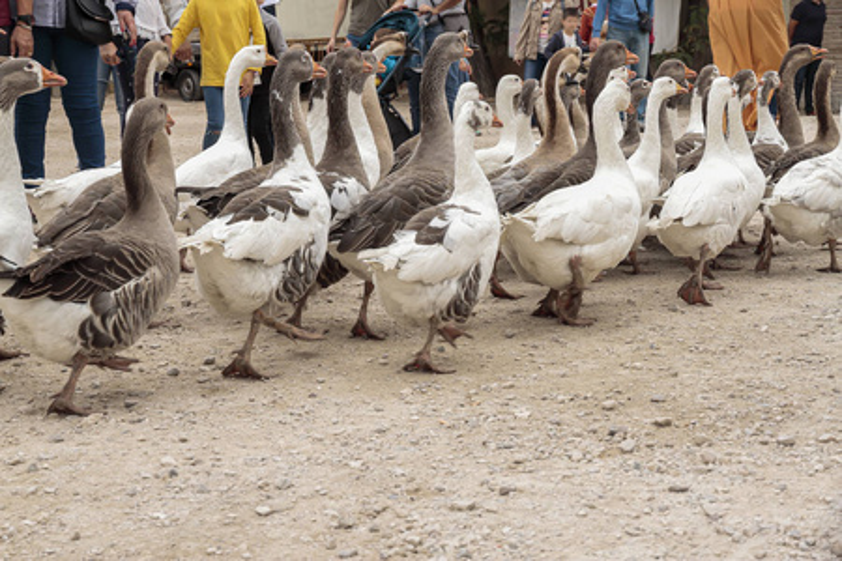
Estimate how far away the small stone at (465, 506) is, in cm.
378.5
